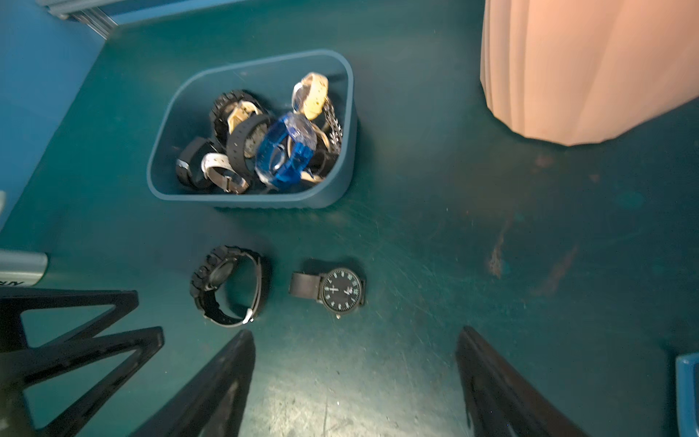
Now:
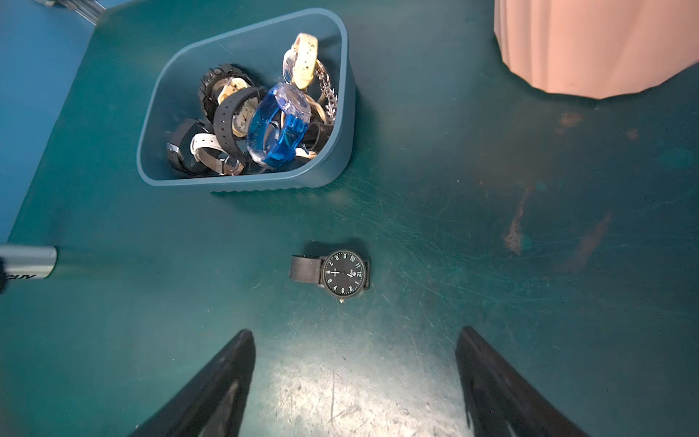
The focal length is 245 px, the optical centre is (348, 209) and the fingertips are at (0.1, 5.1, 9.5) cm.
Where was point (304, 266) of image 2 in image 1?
[303, 282]
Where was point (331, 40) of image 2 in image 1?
[338, 77]
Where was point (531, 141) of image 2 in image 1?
[511, 178]
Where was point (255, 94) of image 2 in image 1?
[266, 121]
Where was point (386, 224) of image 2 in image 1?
[382, 246]
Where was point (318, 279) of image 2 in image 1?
[316, 295]
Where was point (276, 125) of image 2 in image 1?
[282, 148]
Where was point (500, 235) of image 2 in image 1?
[484, 260]
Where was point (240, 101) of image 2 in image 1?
[253, 127]
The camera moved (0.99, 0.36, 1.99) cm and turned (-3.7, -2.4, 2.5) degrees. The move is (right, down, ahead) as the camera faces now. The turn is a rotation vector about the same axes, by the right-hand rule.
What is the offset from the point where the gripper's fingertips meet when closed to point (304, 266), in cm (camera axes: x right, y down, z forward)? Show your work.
Match in image 1: (303, 282)
Lens distortion: small
Without the rotation = (303, 282) rotated by (3.7, 2.4, -2.5) degrees = (317, 266)
Shift in x = 317 - 304 = 13 px
Pixels from centre = 317 - 348 = -31 px
Depth = (focal length * move right - pixels from centre * move ahead) / shift = (245 * 0.99 - (-31) * 1.99) / 13 = (242.55 - (-61.69)) / 13 = 304.24 / 13 = 23.4 cm
Right of the camera ~ -4.3 cm
Down from the camera ~ 5.1 cm
From the fingertips = (right, down, depth) - fingertips = (-4.3, 5.1, 23.4) - (0.1, 5.1, 9.5) = (-4.4, 0.0, 13.9) cm
Between the fingers? no
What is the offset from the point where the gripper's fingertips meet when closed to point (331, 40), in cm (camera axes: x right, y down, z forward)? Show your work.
Match in image 1: (338, 77)
Lens distortion: small, but non-square pixels can throw off triangulation
Depth by eye ~ 25.3 cm
Right of the camera ~ -1.8 cm
Down from the camera ~ -16.2 cm
From the fingertips = (right, down, depth) - fingertips = (-1.8, -16.2, 25.3) - (0.1, 5.1, 9.5) = (-1.9, -21.3, 15.8) cm
Between the fingers? no
